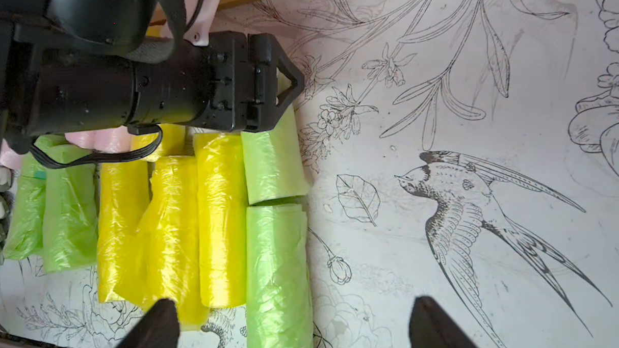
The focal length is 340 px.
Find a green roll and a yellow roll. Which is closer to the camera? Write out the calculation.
Green roll: at (278, 287), depth ≈ 27.2 cm
Yellow roll: at (217, 146), depth ≈ 31.9 cm
Compare the depths: 27.2 < 31.9
Closer to the camera: green roll
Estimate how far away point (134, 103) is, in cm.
20.2
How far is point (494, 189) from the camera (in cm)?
25.8
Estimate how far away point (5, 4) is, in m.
0.14
